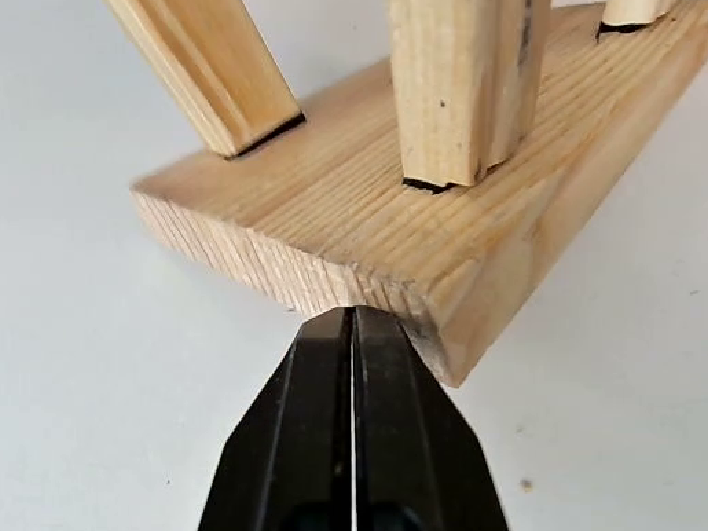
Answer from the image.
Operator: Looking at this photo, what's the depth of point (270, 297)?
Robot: 14.7 cm
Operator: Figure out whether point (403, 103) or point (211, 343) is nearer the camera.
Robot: point (403, 103)
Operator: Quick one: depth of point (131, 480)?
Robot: 11.0 cm
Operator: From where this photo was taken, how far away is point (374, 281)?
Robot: 9.5 cm
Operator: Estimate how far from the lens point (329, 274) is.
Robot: 10.2 cm
